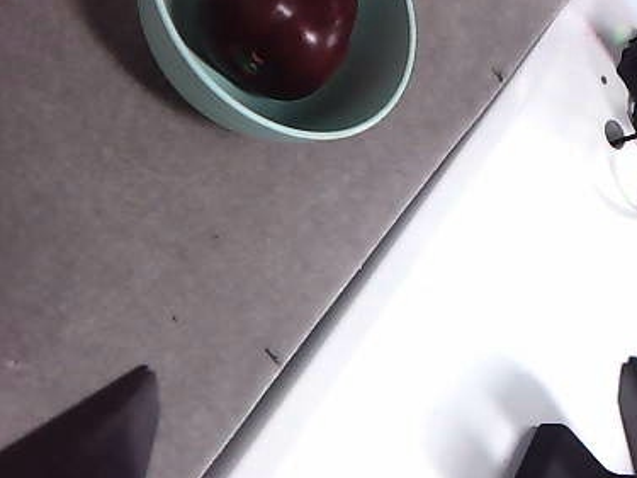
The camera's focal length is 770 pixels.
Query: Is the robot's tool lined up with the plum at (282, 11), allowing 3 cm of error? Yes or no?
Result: no
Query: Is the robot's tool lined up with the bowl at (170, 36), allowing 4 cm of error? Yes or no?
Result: no
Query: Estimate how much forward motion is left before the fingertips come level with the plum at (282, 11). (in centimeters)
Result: 20.6 cm
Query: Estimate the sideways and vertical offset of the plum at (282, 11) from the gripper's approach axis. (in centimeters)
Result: left by 4.4 cm, up by 3.4 cm
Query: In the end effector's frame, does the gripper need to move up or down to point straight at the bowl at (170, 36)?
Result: up
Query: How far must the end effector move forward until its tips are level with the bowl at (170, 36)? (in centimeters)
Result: 16.7 cm
